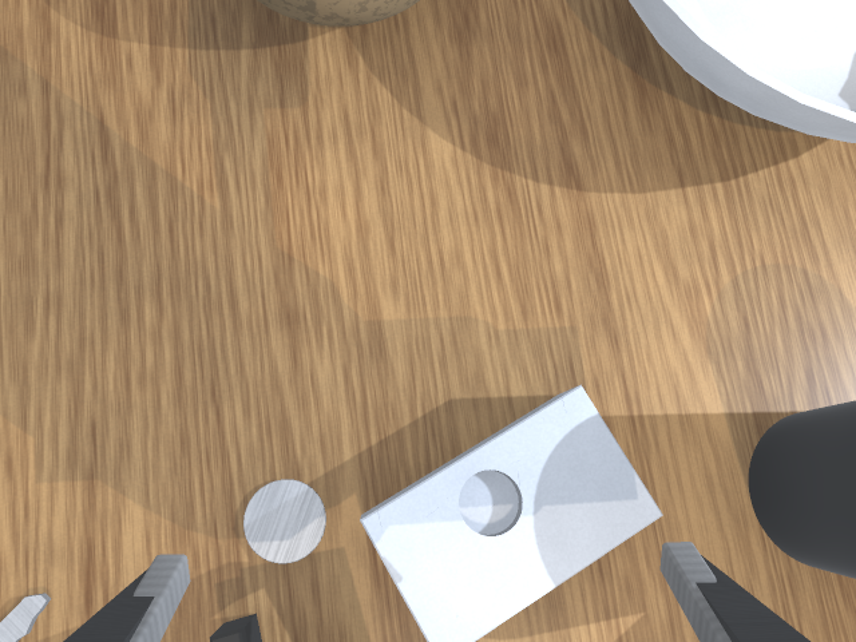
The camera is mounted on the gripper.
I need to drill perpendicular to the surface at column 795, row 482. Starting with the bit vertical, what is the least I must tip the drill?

approx. 88°

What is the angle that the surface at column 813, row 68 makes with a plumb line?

approx. 85°

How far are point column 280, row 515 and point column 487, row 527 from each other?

approx. 2.3 inches

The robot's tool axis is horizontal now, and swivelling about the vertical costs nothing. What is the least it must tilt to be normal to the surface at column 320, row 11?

approx. 10°

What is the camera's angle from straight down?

approx. 13°

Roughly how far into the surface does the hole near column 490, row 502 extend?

approx. 0.2 inches

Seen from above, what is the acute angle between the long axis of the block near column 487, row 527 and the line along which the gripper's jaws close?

approx. 29°

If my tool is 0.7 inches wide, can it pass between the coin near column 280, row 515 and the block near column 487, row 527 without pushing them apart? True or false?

false

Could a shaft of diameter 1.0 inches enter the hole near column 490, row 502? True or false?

false

